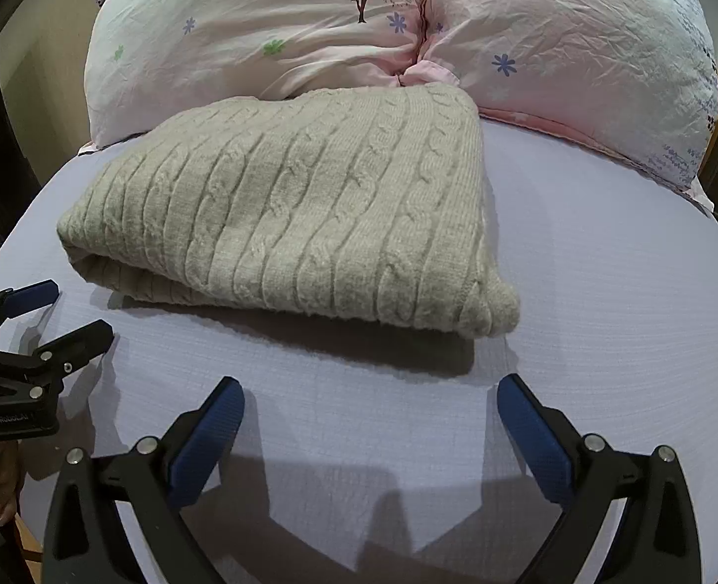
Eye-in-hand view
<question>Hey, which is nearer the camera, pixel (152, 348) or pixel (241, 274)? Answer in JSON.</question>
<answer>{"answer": "pixel (241, 274)"}</answer>
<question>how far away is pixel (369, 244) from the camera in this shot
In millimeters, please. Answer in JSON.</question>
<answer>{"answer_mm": 93}</answer>
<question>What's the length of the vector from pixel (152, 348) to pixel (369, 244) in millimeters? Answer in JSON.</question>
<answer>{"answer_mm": 121}</answer>
